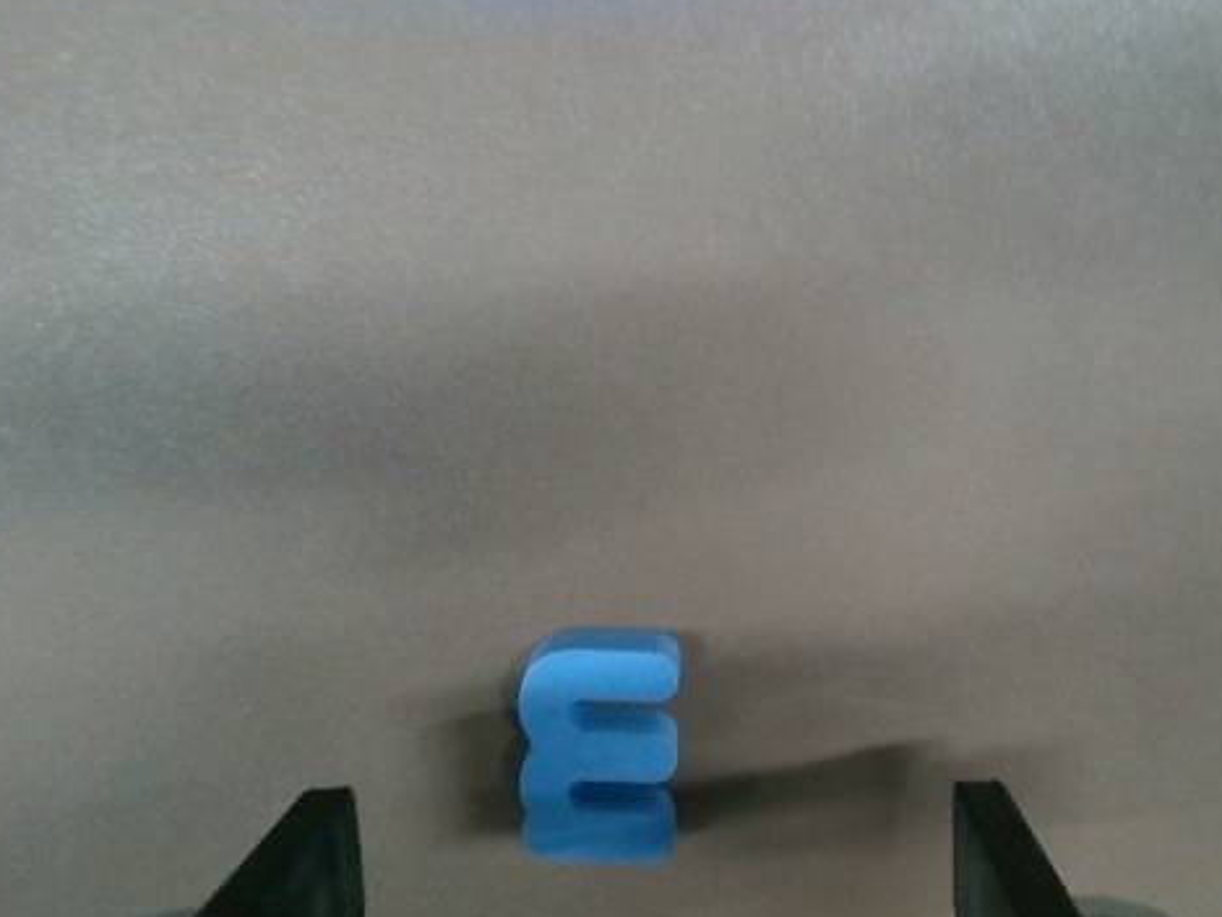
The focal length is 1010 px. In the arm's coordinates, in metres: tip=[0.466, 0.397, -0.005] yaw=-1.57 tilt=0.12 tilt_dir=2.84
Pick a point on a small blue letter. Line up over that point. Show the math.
Small blue letter: pixel (600, 764)
Going straight down, the gripper lands at: (658, 798)
Error right in the picture: about -0.008 m
Error up in the picture: about 0.011 m
Picture right, in the arm's axes = (cos(yaw), sin(yaw)) = (cos(-1.57), sin(-1.57)) = (0.001, -1.000)
Picture up, in the arm's axes = (-sin(yaw), cos(yaw)) = (1.000, 0.001)
Move = error right * picture right + error up * picture up = -0.008 * (0.001, -1.000) + 0.011 * (1.000, 0.001) = (0.011, 0.008) m
New position = tip + move = (0.466, 0.397) + (0.011, 0.008) = (0.477, 0.405) m
Length of the move = sqrt(0.011^2 + 0.008^2) = 0.014 m
Lined up to begin with (within 0.02 m)? 0.014 < 0.02, so yes
